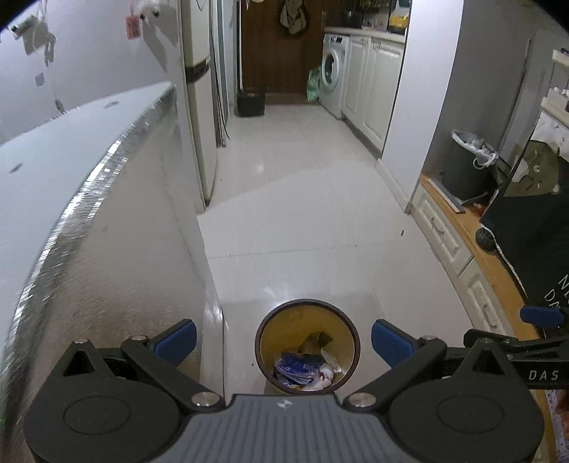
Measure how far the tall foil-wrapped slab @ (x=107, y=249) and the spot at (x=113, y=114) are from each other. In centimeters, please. 22.6
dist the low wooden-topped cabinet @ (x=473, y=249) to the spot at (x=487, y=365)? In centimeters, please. 104.7
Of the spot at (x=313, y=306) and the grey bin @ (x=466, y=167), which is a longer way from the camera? grey bin @ (x=466, y=167)
